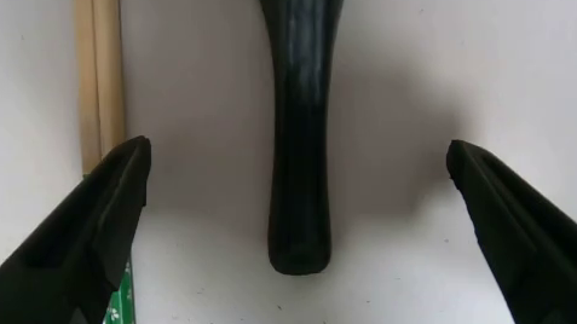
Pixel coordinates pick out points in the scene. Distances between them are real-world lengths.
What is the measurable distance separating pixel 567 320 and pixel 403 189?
0.223ft

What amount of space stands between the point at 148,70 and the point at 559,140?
0.455ft

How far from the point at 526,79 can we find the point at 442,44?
0.030 meters

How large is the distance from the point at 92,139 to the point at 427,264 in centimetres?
12.3

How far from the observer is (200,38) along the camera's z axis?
0.128 meters

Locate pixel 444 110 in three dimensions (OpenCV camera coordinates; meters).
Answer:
(0.052, -0.017, 0.134)

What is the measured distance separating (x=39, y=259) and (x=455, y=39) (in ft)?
0.422

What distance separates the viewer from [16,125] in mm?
129

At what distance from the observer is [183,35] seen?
12.7 centimetres

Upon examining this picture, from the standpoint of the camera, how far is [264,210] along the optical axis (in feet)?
0.462

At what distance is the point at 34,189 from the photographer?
134mm

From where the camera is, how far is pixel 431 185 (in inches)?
5.47

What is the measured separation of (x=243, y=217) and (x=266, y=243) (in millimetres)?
13

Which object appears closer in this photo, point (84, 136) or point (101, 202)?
point (101, 202)

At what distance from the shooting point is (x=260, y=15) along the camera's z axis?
128mm

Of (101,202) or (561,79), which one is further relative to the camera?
(561,79)

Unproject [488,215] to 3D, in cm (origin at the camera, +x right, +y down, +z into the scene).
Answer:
(5.1, 1.4, 10.3)

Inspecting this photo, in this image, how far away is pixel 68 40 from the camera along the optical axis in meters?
0.125

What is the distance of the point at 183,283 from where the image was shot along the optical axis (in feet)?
0.475

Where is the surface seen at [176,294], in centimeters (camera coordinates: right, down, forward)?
(-4.2, 4.9, 14.6)

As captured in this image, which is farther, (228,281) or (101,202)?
(228,281)
